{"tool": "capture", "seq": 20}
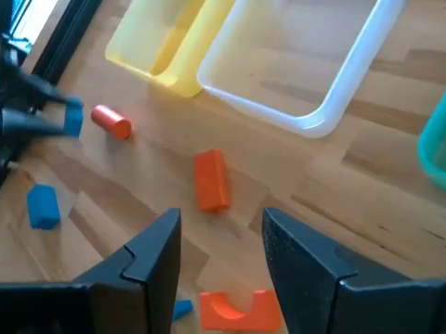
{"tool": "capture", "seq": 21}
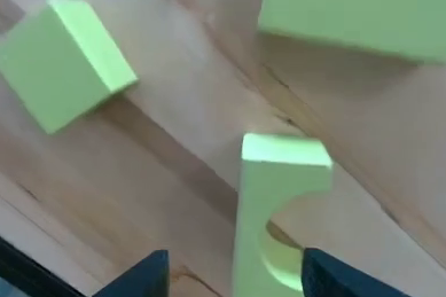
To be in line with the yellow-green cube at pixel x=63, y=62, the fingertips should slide 5.4 cm to the left.
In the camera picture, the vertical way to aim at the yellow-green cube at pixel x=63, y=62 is up.
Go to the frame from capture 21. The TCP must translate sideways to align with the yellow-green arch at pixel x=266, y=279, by 1.4 cm to the right.
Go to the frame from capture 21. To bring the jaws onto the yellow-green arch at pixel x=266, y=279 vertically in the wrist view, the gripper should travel 2.2 cm down.
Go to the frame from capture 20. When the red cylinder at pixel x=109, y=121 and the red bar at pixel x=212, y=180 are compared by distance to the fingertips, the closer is the red bar.
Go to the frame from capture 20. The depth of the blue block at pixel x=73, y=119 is 31.8 cm.
